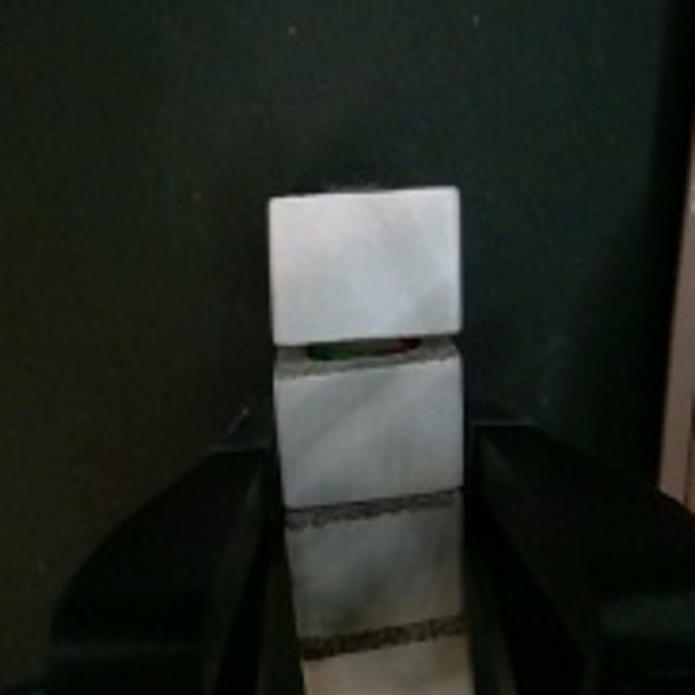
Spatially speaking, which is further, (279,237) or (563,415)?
(563,415)

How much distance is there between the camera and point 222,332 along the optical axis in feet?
0.528

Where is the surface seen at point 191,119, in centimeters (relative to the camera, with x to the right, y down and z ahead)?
(-4.0, -4.4, 15.3)

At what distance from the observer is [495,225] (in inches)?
6.30

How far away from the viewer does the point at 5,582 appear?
0.554 ft

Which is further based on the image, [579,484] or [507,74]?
[507,74]

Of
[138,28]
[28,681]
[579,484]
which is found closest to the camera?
[579,484]

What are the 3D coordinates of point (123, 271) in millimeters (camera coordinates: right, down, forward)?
(-60, -15, 158)

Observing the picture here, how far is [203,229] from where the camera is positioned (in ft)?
0.515

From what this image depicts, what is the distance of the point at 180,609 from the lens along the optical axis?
0.072 meters

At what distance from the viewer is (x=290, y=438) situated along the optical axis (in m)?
0.110

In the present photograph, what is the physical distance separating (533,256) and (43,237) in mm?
131

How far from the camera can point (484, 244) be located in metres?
0.160

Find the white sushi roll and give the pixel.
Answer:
(366,434)

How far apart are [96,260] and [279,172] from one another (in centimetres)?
5.2

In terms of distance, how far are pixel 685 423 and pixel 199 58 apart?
0.143 metres

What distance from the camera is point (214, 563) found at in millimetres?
79

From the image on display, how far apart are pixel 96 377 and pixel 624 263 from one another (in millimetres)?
146
